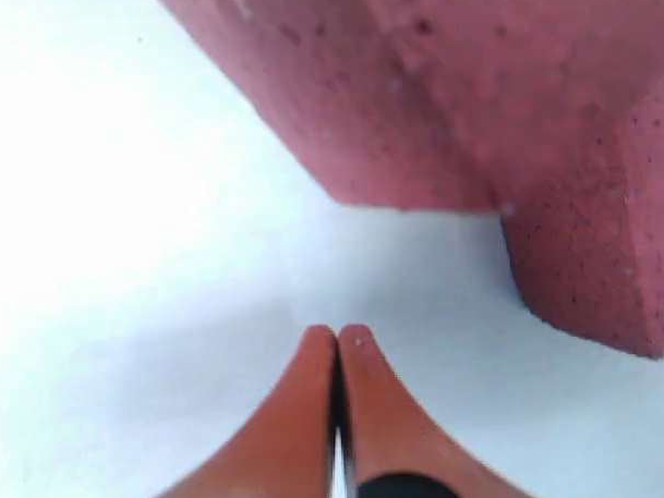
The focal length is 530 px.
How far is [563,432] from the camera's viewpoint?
19.2 cm

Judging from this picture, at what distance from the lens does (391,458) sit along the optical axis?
0.228 ft

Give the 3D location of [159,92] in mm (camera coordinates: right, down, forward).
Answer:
(-42, -38, 129)

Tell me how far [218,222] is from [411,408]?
0.07 m

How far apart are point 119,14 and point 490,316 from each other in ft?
0.45

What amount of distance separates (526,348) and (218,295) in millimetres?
105

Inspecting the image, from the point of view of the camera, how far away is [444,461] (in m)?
0.07

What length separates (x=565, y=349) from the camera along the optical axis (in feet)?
0.62

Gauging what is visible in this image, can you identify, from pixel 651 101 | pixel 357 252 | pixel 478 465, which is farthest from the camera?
pixel 357 252

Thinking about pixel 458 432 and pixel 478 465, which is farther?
pixel 458 432

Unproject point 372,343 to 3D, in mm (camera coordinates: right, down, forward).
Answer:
(8, 19, 106)

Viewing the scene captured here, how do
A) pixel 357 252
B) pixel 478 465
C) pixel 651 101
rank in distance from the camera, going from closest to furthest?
pixel 478 465, pixel 651 101, pixel 357 252

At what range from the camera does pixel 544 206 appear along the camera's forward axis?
0.15 metres

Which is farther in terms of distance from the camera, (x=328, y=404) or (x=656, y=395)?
(x=656, y=395)

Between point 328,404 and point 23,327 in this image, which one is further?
point 23,327

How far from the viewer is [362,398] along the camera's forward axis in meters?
0.09

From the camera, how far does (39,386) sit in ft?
0.41

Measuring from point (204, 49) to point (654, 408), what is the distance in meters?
0.20

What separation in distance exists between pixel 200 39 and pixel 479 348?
4.84 inches

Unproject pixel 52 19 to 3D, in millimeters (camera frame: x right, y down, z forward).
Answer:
(-62, -51, 119)

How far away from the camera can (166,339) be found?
135 millimetres

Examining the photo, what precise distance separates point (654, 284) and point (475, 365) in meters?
0.06

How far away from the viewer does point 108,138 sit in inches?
4.95
